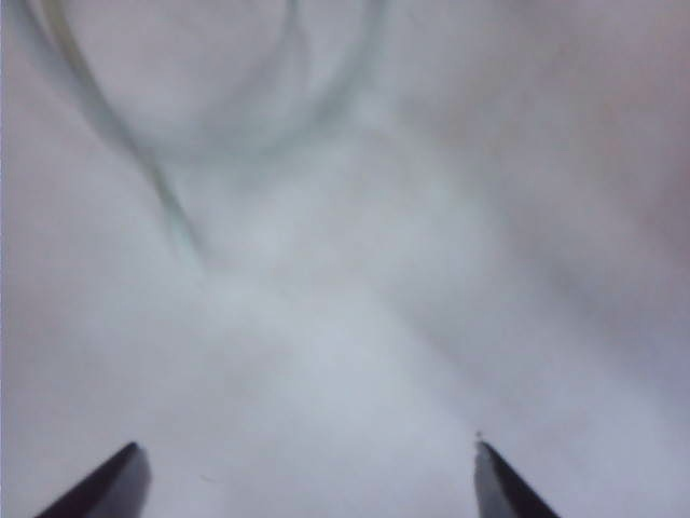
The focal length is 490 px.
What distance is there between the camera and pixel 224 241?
18.6 centimetres

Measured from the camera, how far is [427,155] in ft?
0.603

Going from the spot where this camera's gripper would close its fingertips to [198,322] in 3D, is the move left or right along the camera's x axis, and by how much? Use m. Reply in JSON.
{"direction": "left", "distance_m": 0.049}

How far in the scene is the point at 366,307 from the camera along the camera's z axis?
0.592 feet

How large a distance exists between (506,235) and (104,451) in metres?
0.169

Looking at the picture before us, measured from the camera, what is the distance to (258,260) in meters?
0.185

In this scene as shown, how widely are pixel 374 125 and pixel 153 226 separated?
9.3 centimetres

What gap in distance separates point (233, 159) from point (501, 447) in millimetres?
144

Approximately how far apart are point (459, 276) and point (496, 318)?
0.020 metres

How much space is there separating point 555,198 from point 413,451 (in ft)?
0.344

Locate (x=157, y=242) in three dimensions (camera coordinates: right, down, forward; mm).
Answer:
(-75, -7, 188)

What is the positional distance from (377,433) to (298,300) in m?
0.056

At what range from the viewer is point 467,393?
0.175 metres

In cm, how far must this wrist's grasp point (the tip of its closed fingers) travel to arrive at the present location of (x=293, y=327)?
8.9

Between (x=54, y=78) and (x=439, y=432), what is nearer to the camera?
(x=439, y=432)

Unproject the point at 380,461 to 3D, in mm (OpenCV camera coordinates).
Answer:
(9, 72, 175)

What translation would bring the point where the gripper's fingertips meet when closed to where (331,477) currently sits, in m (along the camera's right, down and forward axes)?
(0.001, 0.040, 0.081)

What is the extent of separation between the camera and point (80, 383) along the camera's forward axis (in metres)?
0.185

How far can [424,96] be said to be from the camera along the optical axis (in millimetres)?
186

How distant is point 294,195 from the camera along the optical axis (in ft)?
0.609

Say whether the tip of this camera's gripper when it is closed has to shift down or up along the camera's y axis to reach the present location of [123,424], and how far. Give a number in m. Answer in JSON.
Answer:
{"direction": "down", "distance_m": 0.023}

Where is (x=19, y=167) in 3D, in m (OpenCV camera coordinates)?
(-0.132, -0.037, 0.194)

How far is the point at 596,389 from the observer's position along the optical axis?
0.565 feet
